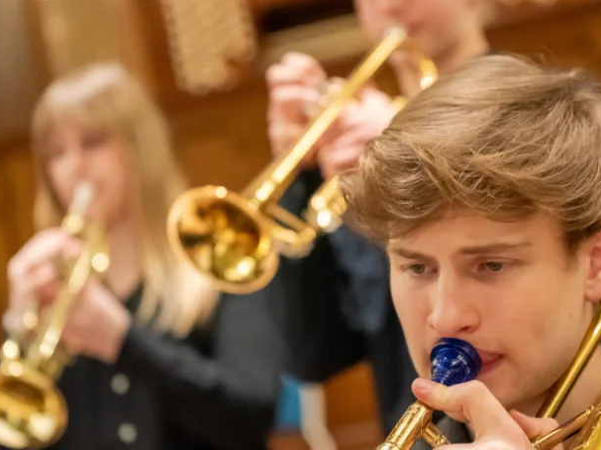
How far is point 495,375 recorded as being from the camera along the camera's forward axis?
112cm

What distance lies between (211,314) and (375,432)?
7.65 feet

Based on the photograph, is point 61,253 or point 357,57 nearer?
point 61,253

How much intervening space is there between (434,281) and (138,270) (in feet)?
4.08

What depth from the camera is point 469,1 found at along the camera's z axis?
1912 millimetres

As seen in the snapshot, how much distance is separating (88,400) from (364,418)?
239 centimetres

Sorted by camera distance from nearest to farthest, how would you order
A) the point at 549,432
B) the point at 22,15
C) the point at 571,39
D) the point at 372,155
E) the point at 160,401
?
the point at 549,432, the point at 372,155, the point at 160,401, the point at 571,39, the point at 22,15

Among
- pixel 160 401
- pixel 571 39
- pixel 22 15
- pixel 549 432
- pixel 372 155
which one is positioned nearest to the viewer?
pixel 549 432

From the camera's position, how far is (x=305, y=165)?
6.34 feet

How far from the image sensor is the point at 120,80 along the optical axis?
2369mm

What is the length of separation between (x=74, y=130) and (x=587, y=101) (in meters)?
1.34

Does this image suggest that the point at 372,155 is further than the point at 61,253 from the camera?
No

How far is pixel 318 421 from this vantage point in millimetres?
3227

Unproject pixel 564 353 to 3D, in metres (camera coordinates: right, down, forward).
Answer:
(0.28, 0.14, 1.15)

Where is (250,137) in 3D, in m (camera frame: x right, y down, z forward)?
(-0.22, -0.38, 4.81)

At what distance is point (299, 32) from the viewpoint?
663 cm

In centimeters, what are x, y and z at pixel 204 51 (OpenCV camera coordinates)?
(-54, -97, 625)

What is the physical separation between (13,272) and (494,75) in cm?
125

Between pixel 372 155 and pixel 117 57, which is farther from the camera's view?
pixel 117 57

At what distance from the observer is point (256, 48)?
6549 millimetres

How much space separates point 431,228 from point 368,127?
22.7 inches

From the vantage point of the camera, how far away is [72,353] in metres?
2.22

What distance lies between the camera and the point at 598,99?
1.26 m
